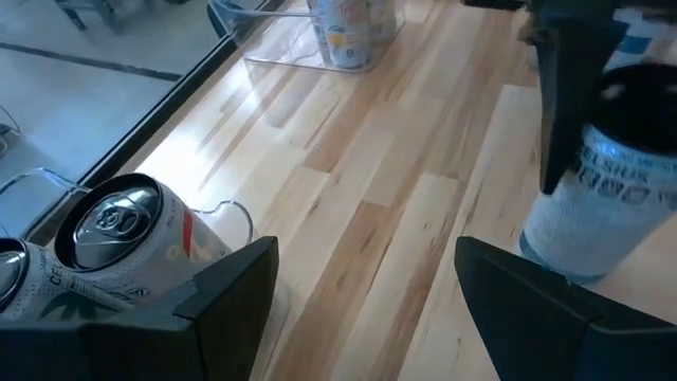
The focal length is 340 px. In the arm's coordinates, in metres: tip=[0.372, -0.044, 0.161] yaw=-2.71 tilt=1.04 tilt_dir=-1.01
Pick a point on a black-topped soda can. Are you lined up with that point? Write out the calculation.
Black-topped soda can: pixel (134, 242)
Spot straight below the gripper: (406, 367)
Offset right in the image: about -0.105 m
Offset up in the image: about 0.022 m
Image right, in the arm's axes = (cos(yaw), sin(yaw)) = (cos(-2.71), sin(-2.71)) = (-0.908, -0.418)
Image up, in the arm's axes = (-sin(yaw), cos(yaw)) = (0.418, -0.908)
Move = offset right * image right + offset up * image up = -0.105 * (-0.908, -0.418) + 0.022 * (0.418, -0.908) = (0.105, 0.024) m
Goal = tip + move = (0.372, -0.044) + (0.105, 0.024) = (0.477, -0.020) m
Length of the move = sqrt(0.105^2 + 0.024^2) = 0.108 m
Lined up (within 0.02 m)? 0.108 >= 0.02, so no
